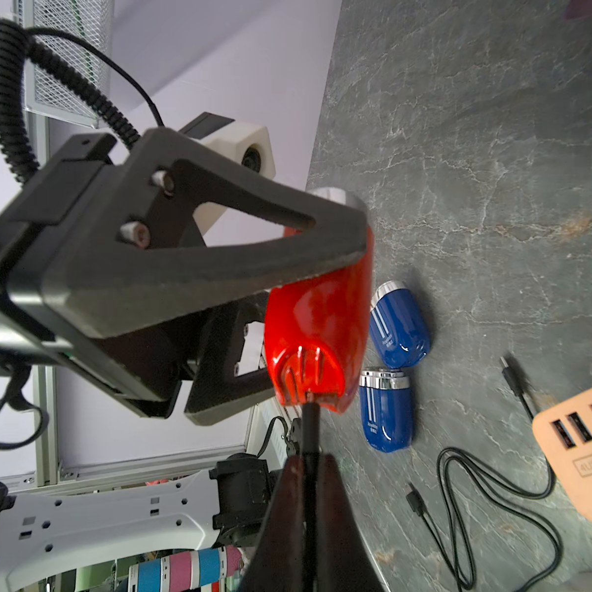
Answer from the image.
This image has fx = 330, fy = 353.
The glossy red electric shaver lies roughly 1.7 inches from the fingertips.
